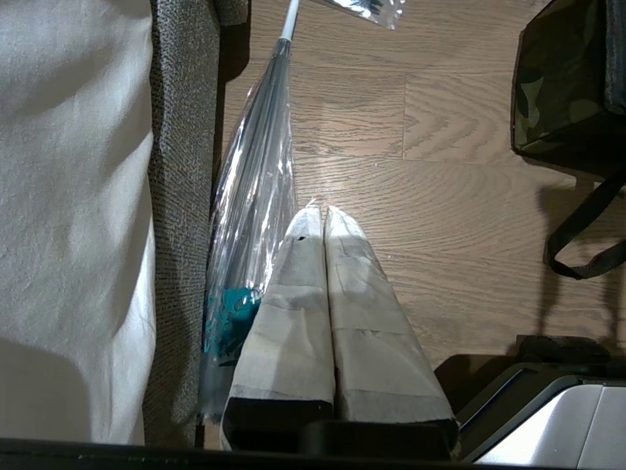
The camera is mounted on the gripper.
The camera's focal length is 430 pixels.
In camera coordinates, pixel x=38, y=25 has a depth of 15.9 cm.
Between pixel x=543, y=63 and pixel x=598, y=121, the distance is 13.7 cm.
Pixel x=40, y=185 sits 16.2 cm from the camera.
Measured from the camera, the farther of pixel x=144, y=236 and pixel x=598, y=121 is pixel x=598, y=121.
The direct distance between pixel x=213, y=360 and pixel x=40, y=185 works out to 38.9 cm.
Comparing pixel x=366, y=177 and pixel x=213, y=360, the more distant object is pixel x=366, y=177.
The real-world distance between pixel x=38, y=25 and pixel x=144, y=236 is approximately 13.3 cm.
